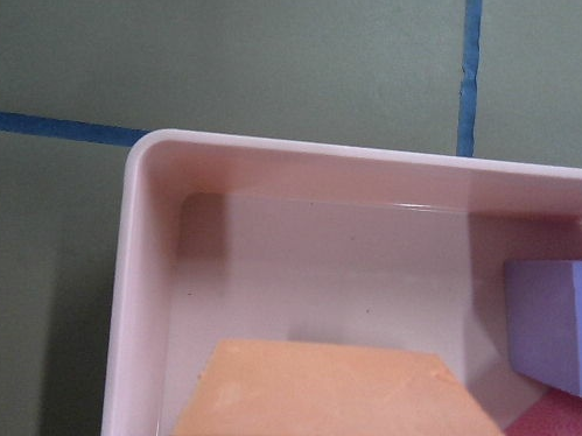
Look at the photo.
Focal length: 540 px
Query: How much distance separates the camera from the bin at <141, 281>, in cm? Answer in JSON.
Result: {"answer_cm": 21.1}
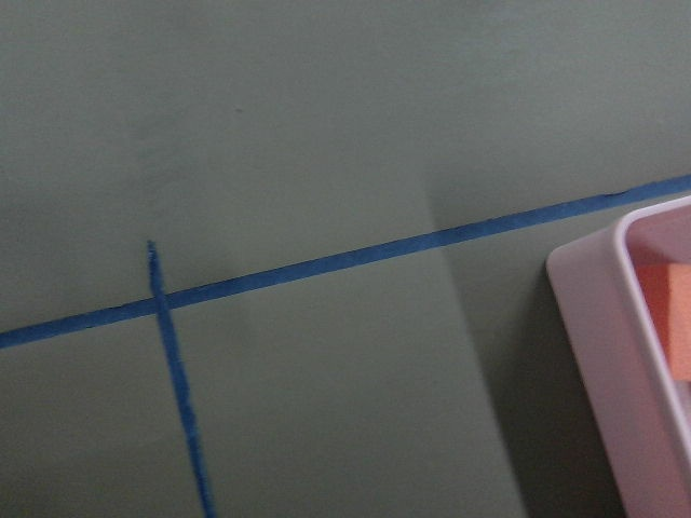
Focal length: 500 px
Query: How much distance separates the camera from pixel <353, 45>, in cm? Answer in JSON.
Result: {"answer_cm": 33.3}
